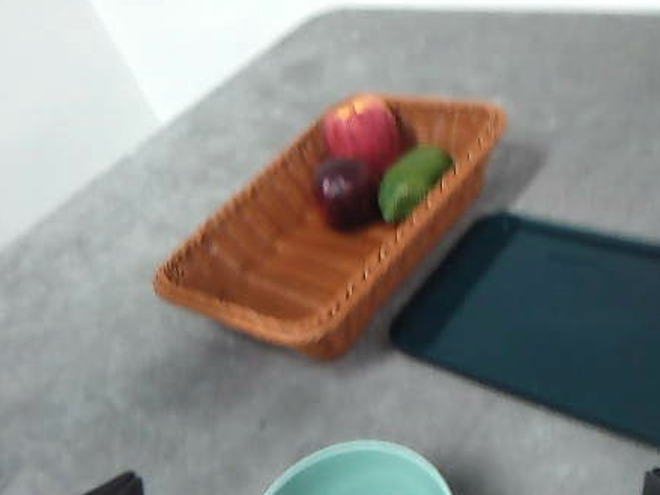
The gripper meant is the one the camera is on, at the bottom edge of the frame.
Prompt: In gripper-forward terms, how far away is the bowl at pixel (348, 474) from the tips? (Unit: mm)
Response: About 234mm, forward only.

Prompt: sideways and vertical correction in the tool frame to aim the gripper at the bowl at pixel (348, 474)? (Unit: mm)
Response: The gripper should go 26mm left and 150mm down.

